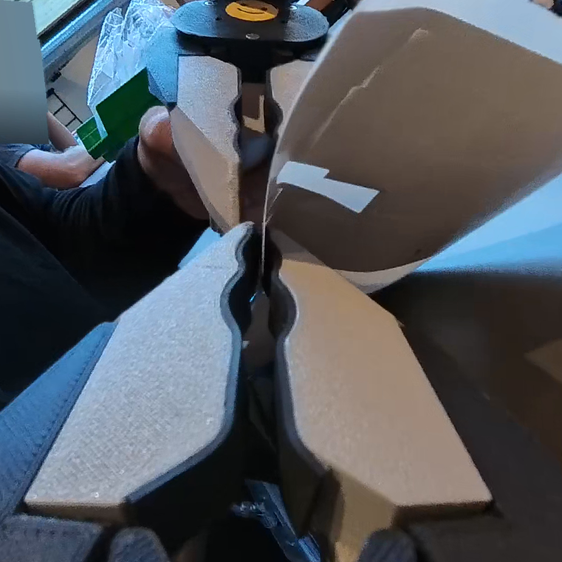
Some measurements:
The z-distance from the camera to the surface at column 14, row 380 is 258 mm.
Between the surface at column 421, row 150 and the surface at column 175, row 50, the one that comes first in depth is the surface at column 421, row 150.
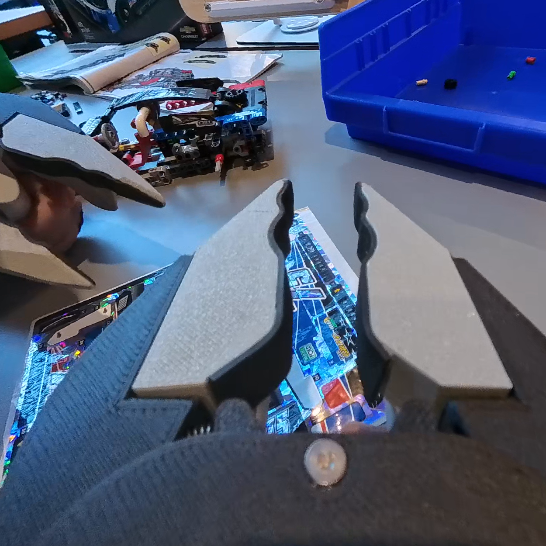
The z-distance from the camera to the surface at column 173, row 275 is 94 mm.
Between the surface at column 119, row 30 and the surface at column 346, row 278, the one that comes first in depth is the surface at column 346, row 278.
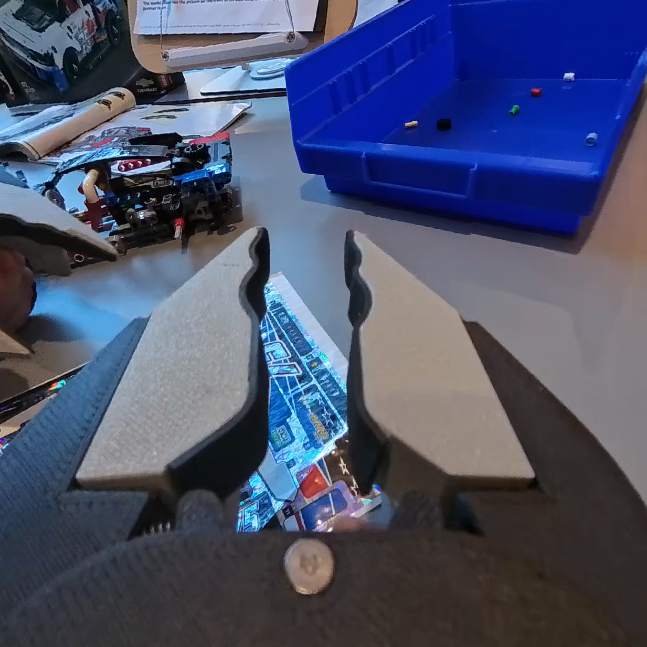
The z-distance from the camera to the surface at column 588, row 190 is 217 mm.
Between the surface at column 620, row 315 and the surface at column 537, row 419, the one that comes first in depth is the surface at column 537, row 419.
